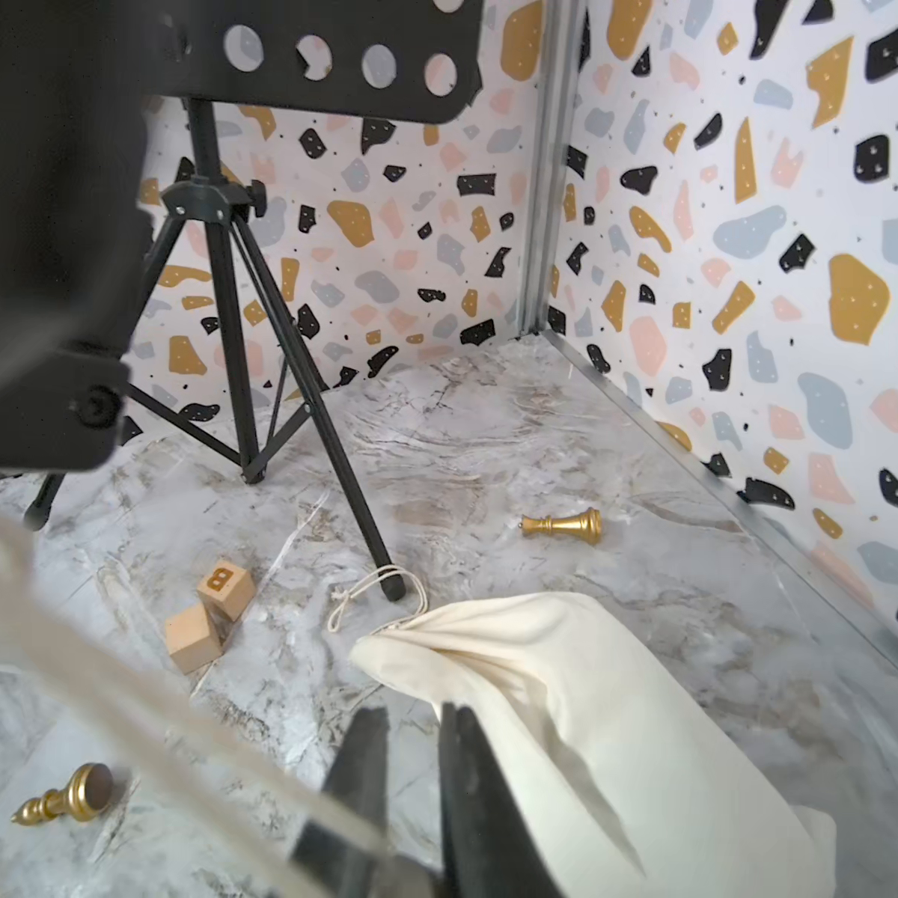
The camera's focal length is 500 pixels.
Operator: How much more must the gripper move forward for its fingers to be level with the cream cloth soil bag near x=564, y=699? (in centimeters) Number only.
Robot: 12.1
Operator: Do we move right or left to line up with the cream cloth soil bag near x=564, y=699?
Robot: right
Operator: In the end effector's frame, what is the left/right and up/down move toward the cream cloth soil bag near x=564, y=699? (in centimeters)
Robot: right by 7.7; down by 14.3
